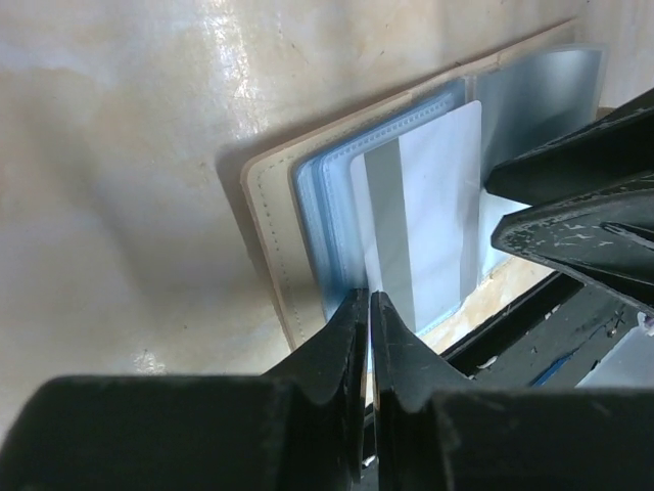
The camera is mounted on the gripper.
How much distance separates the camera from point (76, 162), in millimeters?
Somewhere near 96 millimeters.
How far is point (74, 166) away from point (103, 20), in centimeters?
I'd say 3.0 centimeters.
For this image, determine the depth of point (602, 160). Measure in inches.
6.2 inches.
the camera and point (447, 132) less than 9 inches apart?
yes
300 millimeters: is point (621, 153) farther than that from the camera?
no
